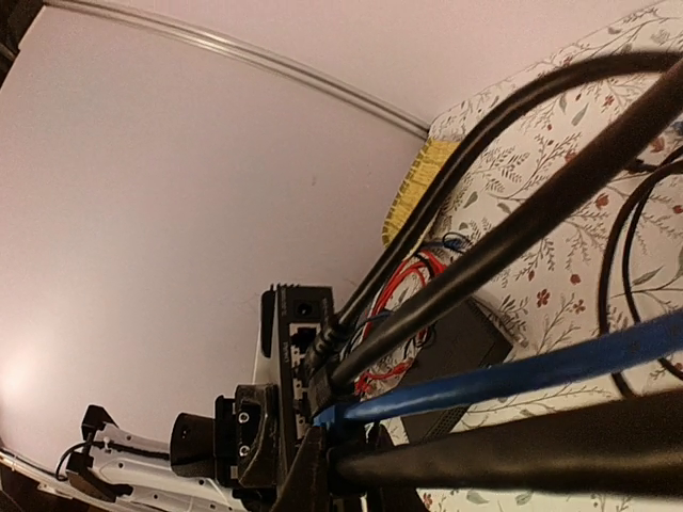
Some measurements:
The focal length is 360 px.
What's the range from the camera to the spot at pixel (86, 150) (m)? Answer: approx. 0.574 m
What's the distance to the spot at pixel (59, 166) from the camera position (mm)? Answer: approx. 558 mm
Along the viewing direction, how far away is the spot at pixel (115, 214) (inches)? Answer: approx. 23.6 in
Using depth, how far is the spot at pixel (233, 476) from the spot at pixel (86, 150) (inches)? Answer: approx. 26.4 in
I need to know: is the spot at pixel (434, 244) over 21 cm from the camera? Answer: yep
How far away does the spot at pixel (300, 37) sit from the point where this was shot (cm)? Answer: approx. 57.2 cm
